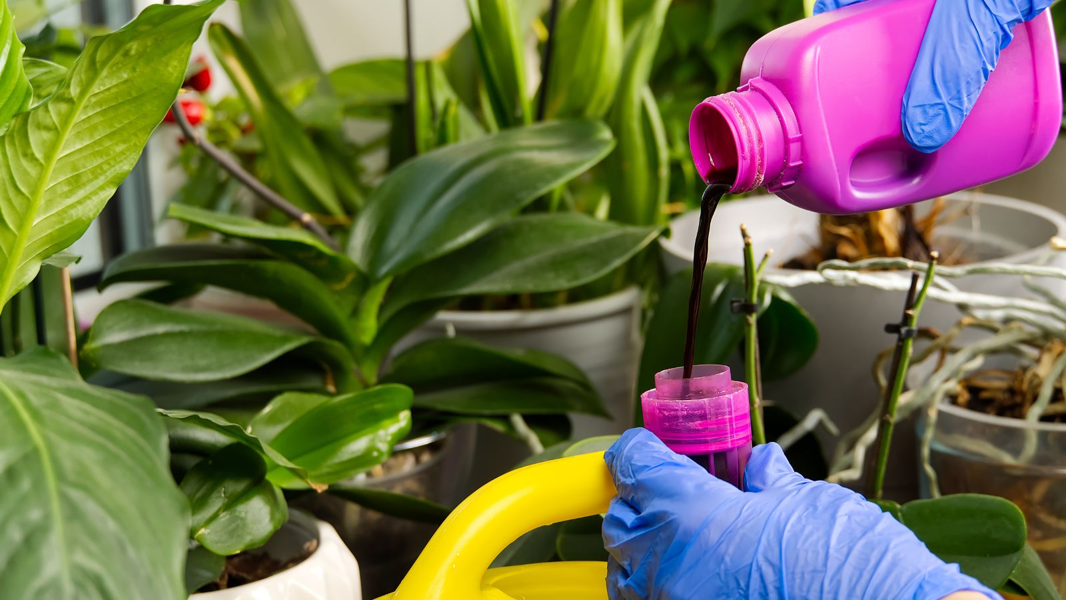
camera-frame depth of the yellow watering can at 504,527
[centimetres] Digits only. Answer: 57.9
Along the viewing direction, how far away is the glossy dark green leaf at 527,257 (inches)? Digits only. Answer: 35.7
